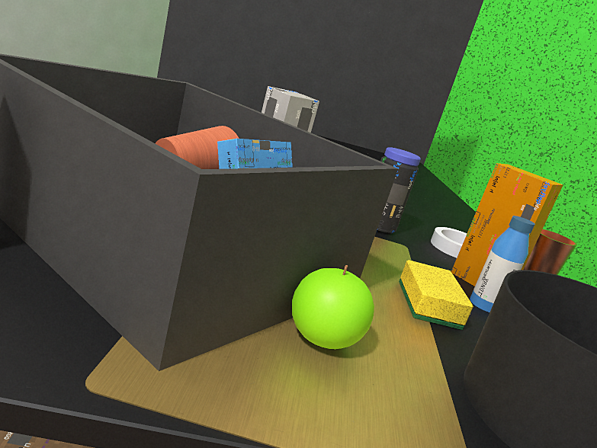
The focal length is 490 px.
Operator: what depth is the sponge located at (434,295) at
1) 15in
2) 24in
Robot: 2
Operator: Let me check the distance from the spot at (105,90) to the bottle located at (502,261).
1) 13in
2) 7in
3) 43in
4) 23in
Robot: 4
Operator: Compute the depth of the bottle located at (502,261) in camera coordinates.
1) 26in
2) 68in
3) 42in
4) 109in
Robot: 1
Operator: What depth would a depth sensor at the camera report for the spot at (105,90)?
1) 27in
2) 51in
3) 97in
4) 184in
Robot: 1
Operator: Calculate the distance from the box located at (497,214) to the sponge located at (434,295).
1) 9in
2) 3in
3) 14in
4) 5in
Robot: 1
Operator: Hey, which is nearer the camera, the spot at (90,126) or the box located at (497,214)?
1) the box located at (497,214)
2) the spot at (90,126)
Robot: 2
Operator: What depth would a depth sensor at the camera report for the spot at (577,276)?
1) 100in
2) 446in
3) 164in
4) 270in
Robot: 1
Operator: Checking: how far is the spot at (152,125) from my camera right now?
1) 30in
2) 16in
Robot: 1
